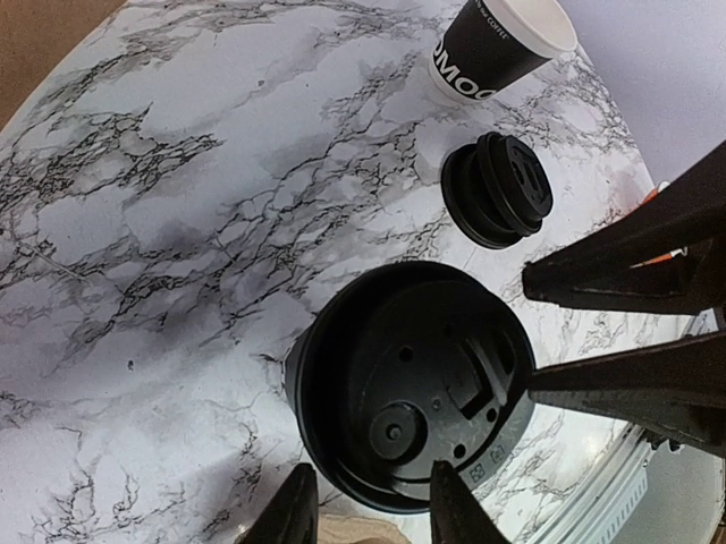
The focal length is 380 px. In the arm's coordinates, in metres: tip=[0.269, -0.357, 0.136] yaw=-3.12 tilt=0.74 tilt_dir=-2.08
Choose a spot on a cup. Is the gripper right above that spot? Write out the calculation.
Cup: at (497, 40)
Spot straight below the gripper: (358, 468)
Offset right in the image ~ 0.123 m
Offset up in the image ~ 0.243 m
Image right, in the arm's axes = (cos(yaw), sin(yaw)) = (cos(-3.12), sin(-3.12)) = (-1.000, -0.022)
Image up, in the arm's axes = (-sin(yaw), cos(yaw)) = (0.022, -1.000)
Move = offset right * image right + offset up * image up = 0.123 * (-1.000, -0.022) + 0.243 * (0.022, -1.000) = (-0.118, -0.246) m
Target = tip + move = (0.269, -0.357) + (-0.118, -0.246) = (0.151, -0.603) m
Length of the move = sqrt((-0.118)**2 + (-0.246)**2) = 0.273 m
Lined up (within 0.02 m)? 0.273 >= 0.02, so no
